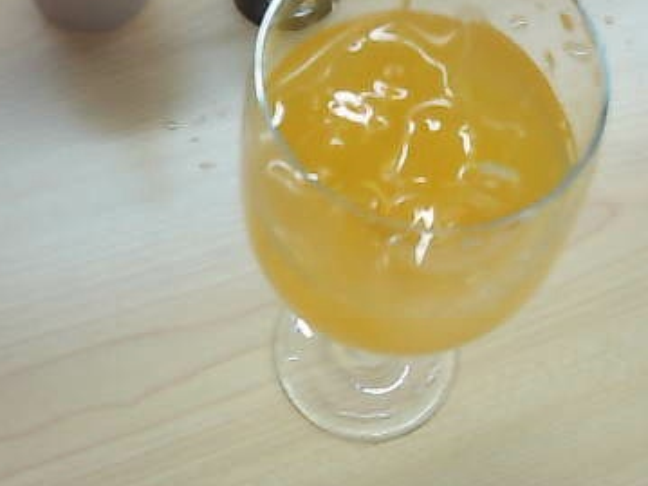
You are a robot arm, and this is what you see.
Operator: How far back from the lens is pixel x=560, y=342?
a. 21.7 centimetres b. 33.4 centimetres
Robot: b
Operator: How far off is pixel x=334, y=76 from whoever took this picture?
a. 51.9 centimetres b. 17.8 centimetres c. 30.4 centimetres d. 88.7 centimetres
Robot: b
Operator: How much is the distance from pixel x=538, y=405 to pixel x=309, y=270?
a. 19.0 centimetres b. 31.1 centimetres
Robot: a
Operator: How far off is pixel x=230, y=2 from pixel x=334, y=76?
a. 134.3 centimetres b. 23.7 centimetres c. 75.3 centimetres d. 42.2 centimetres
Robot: b
